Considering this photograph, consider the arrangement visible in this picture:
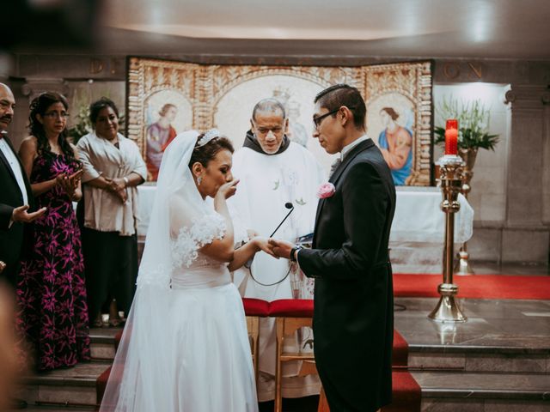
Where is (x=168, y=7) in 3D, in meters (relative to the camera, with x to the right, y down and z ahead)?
(-1.42, -2.64, 7.89)

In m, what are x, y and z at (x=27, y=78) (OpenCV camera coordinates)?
(-4.32, -2.23, 10.41)

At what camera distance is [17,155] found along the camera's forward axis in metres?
3.94

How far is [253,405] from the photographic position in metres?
2.95

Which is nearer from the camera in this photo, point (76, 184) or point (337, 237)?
point (337, 237)

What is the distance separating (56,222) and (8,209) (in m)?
0.75

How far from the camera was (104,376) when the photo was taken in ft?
13.8

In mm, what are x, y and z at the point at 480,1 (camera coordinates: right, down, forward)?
(2546, -2535, 7367)

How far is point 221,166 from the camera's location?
3.00 meters

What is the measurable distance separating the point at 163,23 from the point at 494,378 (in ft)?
21.7

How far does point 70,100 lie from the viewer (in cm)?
1088

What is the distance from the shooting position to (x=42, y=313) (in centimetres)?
409

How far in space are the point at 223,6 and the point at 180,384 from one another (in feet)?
20.4

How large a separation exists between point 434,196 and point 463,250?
236 cm

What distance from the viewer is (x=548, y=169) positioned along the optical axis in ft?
36.4

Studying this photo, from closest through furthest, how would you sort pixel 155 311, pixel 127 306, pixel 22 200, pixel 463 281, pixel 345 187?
pixel 345 187 < pixel 155 311 < pixel 22 200 < pixel 127 306 < pixel 463 281

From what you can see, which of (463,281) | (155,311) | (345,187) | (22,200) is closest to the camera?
(345,187)

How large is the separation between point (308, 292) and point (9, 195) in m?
2.09

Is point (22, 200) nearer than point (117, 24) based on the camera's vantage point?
Yes

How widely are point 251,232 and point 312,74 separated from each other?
636 centimetres

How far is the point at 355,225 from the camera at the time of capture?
2.39 meters

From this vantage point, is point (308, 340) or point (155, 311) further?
point (308, 340)

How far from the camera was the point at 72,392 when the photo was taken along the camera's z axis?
13.8 feet
